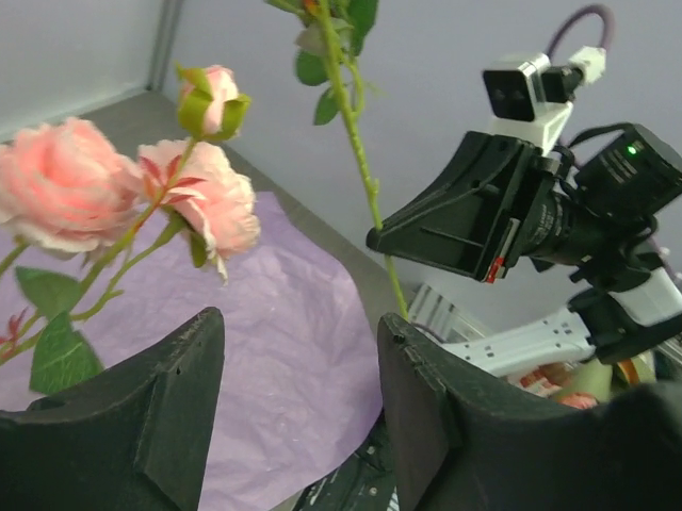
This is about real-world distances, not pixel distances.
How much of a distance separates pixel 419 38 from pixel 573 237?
484 millimetres

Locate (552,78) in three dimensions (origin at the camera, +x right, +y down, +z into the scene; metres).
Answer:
(0.142, -0.120, 0.321)

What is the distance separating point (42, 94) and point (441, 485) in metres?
0.911

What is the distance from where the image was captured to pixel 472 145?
34.1cm

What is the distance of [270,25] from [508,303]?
678 millimetres

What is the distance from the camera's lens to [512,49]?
0.680 m

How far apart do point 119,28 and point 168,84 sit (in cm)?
17.3

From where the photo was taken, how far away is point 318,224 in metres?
0.947

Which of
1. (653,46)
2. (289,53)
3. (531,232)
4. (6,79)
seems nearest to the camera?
(531,232)

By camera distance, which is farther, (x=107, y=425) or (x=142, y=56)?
(x=142, y=56)

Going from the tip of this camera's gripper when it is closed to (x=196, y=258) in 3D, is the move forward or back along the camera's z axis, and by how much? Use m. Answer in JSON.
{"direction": "forward", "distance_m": 0.073}

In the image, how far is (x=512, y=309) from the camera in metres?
0.908

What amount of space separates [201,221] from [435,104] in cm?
64.6

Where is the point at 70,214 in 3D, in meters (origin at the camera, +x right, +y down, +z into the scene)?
(-0.119, -0.018, 0.193)

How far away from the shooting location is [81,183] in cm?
19.4

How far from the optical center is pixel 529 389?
81.8 centimetres

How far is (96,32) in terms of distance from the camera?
764mm

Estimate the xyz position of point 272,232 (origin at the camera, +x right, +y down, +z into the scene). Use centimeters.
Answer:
(-13.1, -4.3, 86.1)

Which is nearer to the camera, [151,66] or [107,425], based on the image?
[107,425]

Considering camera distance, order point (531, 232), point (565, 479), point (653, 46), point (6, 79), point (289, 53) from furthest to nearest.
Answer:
point (289, 53) → point (6, 79) → point (653, 46) → point (531, 232) → point (565, 479)

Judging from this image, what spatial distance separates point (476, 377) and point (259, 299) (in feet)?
2.206

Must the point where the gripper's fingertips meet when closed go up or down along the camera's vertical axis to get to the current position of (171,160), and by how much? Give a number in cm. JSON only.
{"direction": "up", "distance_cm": 6.2}

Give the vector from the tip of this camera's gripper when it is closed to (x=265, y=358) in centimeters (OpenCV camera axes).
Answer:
(-10.0, 13.7, 54.0)

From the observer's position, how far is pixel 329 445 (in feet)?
2.146

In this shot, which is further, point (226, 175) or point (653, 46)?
point (653, 46)

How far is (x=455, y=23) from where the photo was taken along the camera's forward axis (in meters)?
0.693

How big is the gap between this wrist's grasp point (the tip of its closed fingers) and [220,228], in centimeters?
8.0
